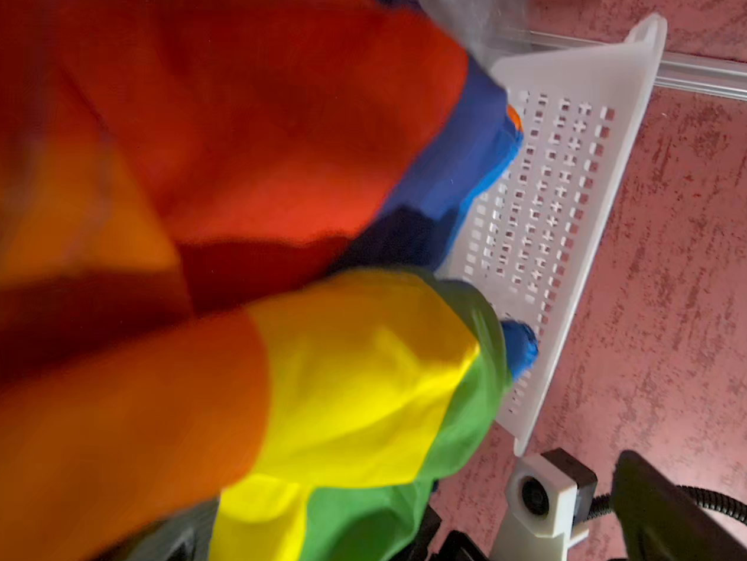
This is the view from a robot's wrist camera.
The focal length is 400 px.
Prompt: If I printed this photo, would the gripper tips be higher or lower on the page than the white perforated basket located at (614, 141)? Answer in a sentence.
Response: In the photo, the gripper tips appear lower than the white perforated basket located at (614, 141).

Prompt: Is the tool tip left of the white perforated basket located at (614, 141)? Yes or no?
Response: Yes.

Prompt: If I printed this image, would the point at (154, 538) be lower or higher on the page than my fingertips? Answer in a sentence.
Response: The point at (154, 538) is lower in the image.

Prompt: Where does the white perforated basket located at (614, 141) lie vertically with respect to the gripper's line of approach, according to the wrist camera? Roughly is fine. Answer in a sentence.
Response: It's 33 mm up.

